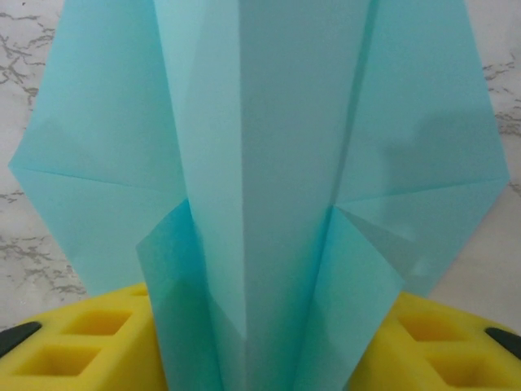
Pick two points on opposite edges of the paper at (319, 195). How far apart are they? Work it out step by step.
Real span ≈ 14.2 cm
Edges: (28, 195), (496, 195)
Apparent span = 496 - 28 = 468 px
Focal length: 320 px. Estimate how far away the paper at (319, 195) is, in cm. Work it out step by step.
Depth = focal length × real span / apparent span = 320 × 14.2 / 468 = 9.7 cm
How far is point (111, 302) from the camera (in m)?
0.073
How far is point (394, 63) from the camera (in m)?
0.096
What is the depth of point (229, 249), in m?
0.072
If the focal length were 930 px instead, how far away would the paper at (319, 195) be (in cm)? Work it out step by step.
Depth = focal length × real span / apparent span = 930 × 14.2 / 468 = 28.2 cm
